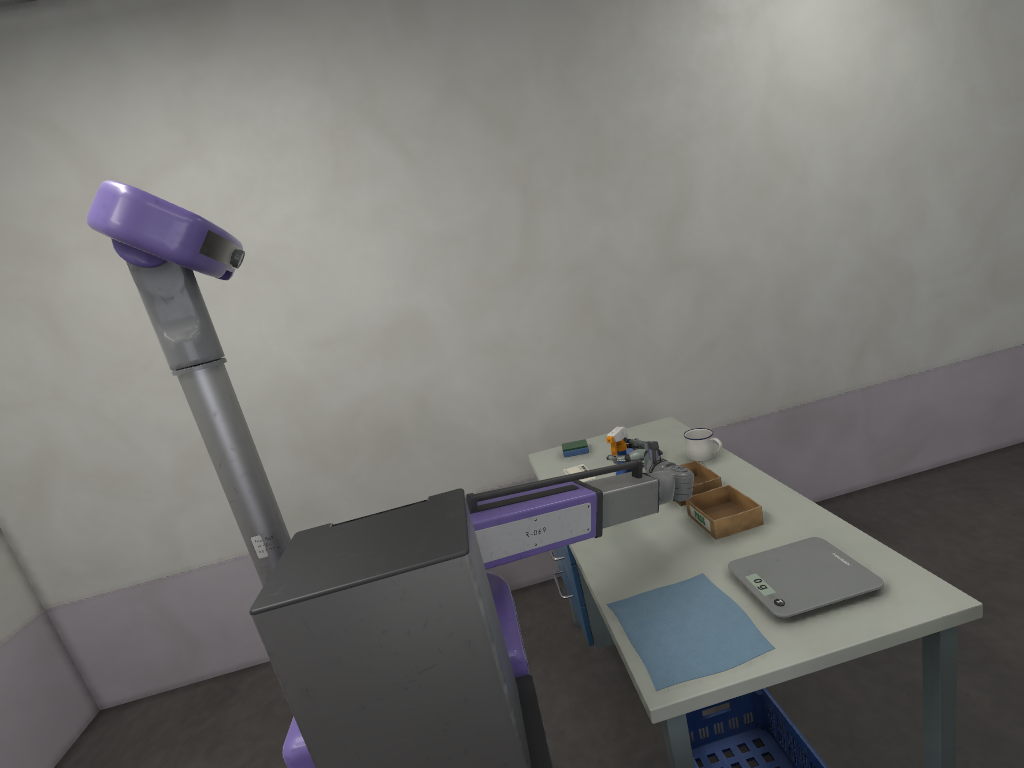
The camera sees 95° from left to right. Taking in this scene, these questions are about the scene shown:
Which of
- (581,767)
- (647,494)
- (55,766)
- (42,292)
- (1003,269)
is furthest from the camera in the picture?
(1003,269)

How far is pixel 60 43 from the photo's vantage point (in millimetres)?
1616

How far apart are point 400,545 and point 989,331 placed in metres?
3.170

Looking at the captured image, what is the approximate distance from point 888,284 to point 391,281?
90.82 inches

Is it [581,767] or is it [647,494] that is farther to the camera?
[581,767]

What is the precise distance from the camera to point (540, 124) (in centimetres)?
188.0

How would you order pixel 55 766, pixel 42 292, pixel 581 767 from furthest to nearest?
pixel 55 766
pixel 42 292
pixel 581 767

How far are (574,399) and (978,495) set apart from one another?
196.7 centimetres

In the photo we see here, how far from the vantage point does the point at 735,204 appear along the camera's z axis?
6.747 feet

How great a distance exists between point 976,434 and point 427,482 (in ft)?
9.397

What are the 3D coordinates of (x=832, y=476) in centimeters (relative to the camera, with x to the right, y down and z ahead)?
(164.6, 47.5, 241.8)

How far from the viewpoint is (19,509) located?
1.918 meters

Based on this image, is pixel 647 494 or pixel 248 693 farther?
pixel 248 693

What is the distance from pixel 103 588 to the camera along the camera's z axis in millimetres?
2033

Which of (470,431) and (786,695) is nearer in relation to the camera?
(786,695)

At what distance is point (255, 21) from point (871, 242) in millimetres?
2706

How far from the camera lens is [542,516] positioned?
2.785 ft

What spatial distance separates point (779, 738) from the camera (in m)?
1.357

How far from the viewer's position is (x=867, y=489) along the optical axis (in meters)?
2.446

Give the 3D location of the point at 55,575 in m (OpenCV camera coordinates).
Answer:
(-1.934, 0.811, 1.994)

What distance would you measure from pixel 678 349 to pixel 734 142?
2.956 feet

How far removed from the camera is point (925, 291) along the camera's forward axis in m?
2.274

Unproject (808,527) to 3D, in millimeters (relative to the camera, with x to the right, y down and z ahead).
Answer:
(678, 328, 1076)
